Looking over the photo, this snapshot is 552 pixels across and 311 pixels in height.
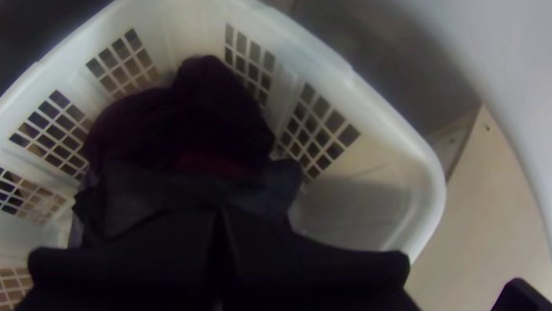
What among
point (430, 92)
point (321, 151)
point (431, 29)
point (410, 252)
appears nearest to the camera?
point (410, 252)

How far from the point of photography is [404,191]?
252 millimetres

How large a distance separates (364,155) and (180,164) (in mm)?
250

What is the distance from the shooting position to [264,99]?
0.376 metres

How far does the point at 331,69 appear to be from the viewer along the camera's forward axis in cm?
25.2

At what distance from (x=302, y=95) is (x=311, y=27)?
0.418 m

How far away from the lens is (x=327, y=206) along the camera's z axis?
15.91 inches

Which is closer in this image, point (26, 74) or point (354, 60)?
point (26, 74)

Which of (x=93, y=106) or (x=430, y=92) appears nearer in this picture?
(x=93, y=106)

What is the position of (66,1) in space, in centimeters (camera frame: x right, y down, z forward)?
(-62.1, -47.9, 57.1)

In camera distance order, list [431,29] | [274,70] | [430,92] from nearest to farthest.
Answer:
[274,70]
[431,29]
[430,92]

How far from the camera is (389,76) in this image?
556mm

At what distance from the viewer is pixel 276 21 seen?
0.262 m

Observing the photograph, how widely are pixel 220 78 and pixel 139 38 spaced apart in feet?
0.413

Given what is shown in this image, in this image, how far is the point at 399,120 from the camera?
24.0cm

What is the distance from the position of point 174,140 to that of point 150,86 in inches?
4.06

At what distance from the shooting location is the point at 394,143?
9.69 inches

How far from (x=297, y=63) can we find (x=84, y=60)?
0.258m

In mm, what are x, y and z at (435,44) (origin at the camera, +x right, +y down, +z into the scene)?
(300, -186, 413)

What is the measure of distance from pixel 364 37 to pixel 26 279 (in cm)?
79.8

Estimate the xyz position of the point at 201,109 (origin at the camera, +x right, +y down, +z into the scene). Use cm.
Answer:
(-9.7, -6.0, 35.3)

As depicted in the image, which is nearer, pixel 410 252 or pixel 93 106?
pixel 410 252

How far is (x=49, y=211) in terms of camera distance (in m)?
0.371
